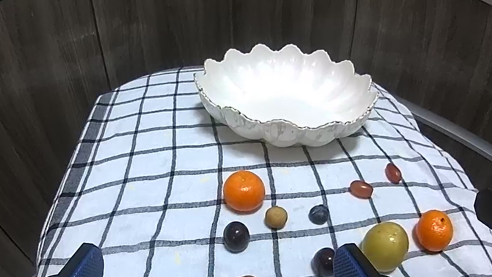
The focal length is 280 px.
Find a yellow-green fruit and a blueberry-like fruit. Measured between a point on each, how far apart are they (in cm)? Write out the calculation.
Yellow-green fruit: pixel (385, 243), depth ≈ 21.3 cm
Blueberry-like fruit: pixel (235, 233), depth ≈ 25.8 cm
Difference in the image plane ≈ 13.4 cm
Depth difference = 25.8 - 21.3 = 4.5 cm
Distance = sqrt(difference in the image plane^2 + depth difference^2) = sqrt(13.4^2 + 4.5^2) = 14.1 cm
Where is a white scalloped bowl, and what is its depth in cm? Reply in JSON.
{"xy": [284, 98], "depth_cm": 48.1}
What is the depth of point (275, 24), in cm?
71.4
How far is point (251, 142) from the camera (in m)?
0.40
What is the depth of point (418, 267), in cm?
22.2
